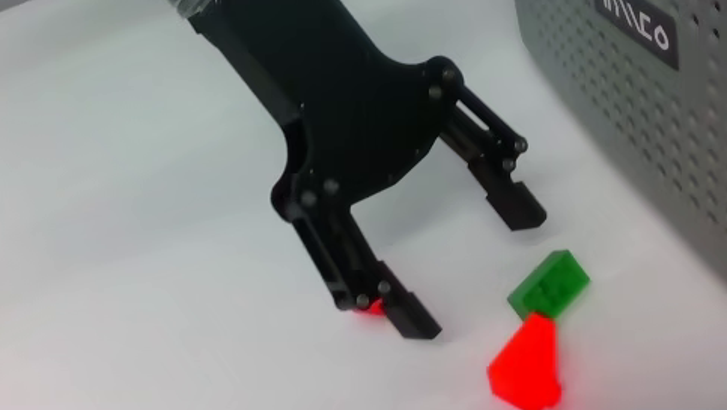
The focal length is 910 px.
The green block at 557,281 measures 1.9 cm across.
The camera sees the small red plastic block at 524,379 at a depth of 33.2 cm.
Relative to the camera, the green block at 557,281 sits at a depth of 36.7 cm.
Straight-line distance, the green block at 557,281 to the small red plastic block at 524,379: 5.0 cm.
